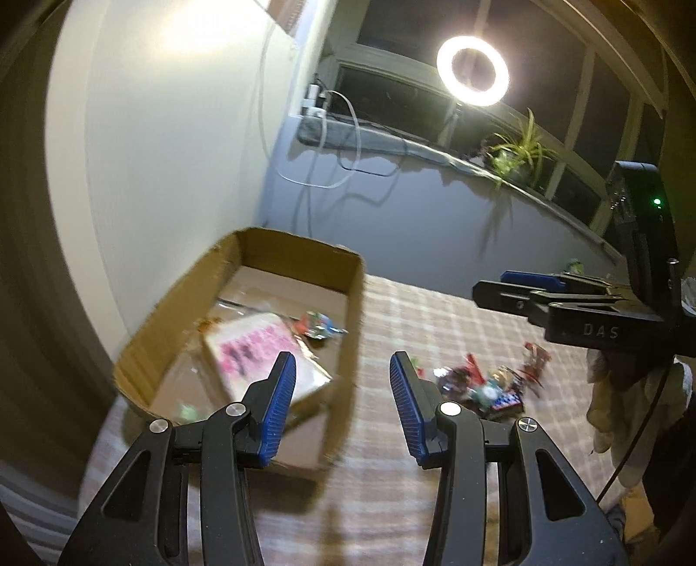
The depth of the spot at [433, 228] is 79.0 centimeters.
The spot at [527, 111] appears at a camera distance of 107.9 centimeters.
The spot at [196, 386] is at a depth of 20.2 centimeters.
